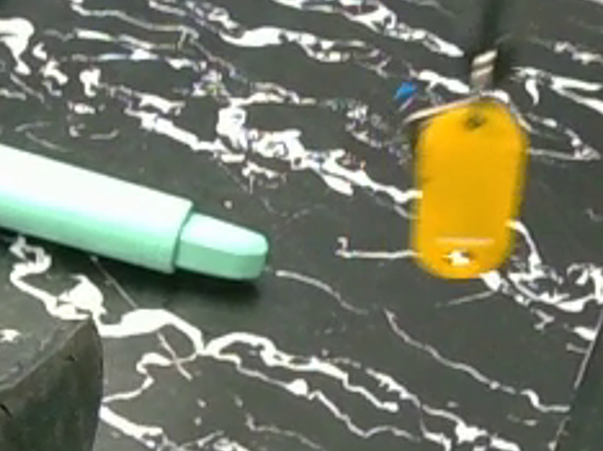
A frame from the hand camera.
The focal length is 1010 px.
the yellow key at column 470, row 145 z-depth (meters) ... 0.213
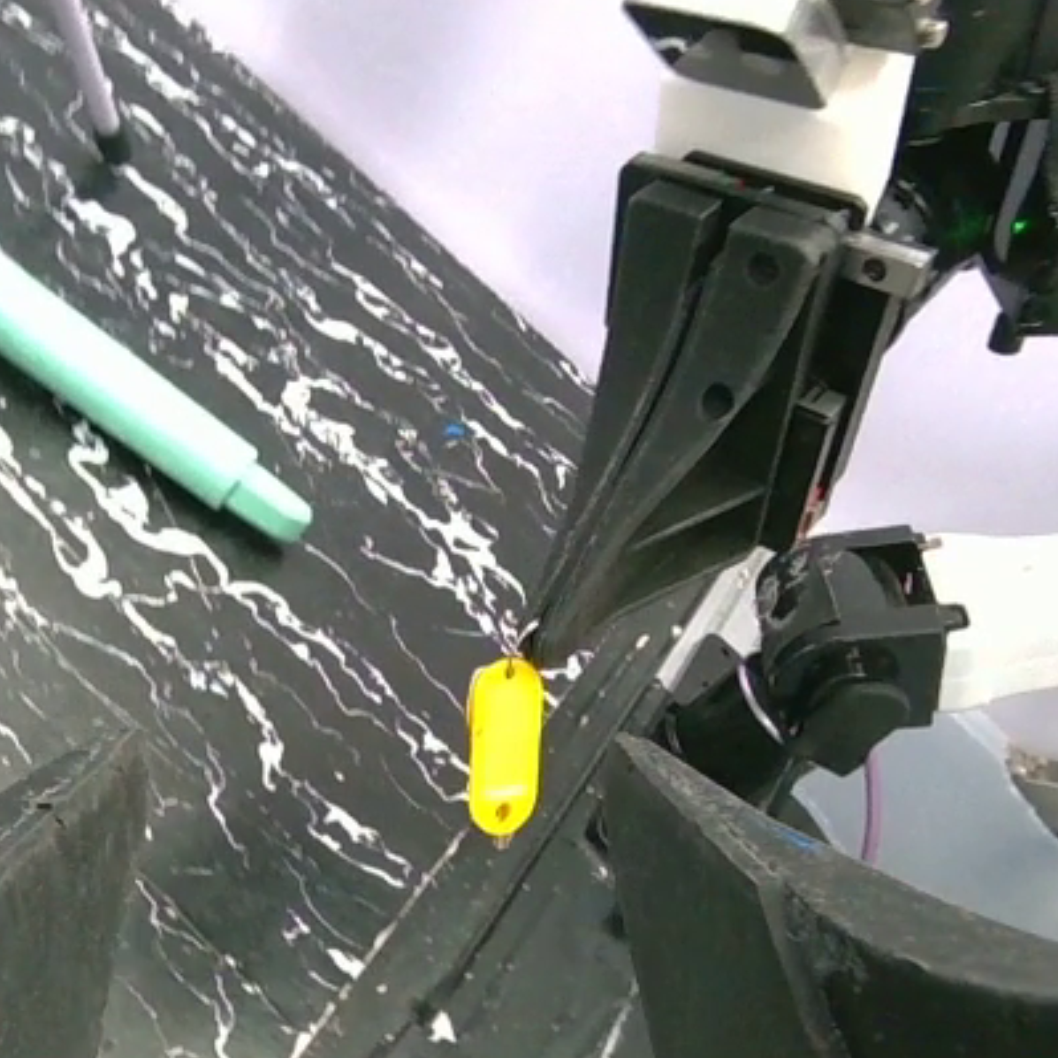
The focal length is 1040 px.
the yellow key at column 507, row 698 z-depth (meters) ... 0.279
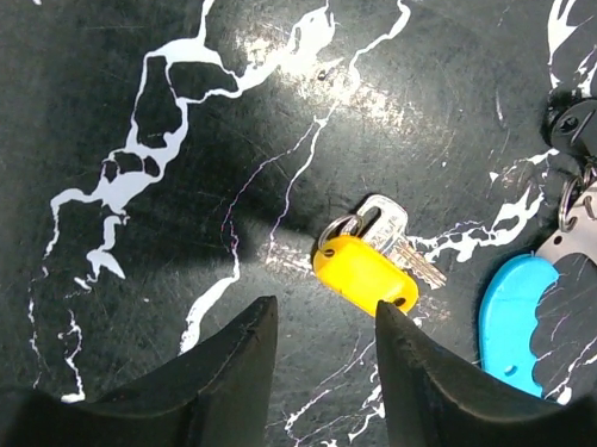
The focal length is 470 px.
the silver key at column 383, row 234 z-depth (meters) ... 0.172
